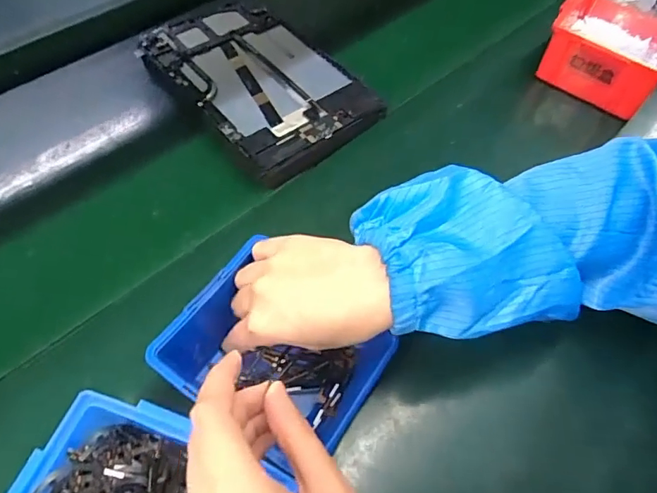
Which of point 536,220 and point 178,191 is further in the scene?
point 178,191

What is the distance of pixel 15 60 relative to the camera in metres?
0.533

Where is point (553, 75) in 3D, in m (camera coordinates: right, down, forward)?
(0.247, -0.189, 0.523)

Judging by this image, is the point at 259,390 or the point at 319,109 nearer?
the point at 259,390

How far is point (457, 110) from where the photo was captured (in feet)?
1.696

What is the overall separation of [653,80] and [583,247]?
0.266 meters

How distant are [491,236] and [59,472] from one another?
274 millimetres

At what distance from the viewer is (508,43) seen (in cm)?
59.4

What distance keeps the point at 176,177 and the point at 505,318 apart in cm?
31.1

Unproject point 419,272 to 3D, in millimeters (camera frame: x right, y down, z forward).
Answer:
(51, 14, 270)

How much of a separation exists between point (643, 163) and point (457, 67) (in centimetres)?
29.4

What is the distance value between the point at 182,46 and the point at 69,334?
325 mm

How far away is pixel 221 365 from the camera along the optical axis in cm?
21.8

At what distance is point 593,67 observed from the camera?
48.9 cm

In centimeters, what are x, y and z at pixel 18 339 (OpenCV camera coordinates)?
(-23.5, 7.1, 37.3)

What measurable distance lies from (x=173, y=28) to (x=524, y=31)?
430 millimetres

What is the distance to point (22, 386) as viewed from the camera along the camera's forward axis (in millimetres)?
362

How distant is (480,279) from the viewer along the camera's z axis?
0.275 m

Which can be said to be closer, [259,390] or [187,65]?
[259,390]

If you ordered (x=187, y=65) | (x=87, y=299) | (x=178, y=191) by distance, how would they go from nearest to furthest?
(x=87, y=299)
(x=178, y=191)
(x=187, y=65)

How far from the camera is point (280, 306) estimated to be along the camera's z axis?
0.933 feet

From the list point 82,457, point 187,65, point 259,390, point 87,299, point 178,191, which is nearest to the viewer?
point 259,390

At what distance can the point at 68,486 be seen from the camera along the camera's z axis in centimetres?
26.6
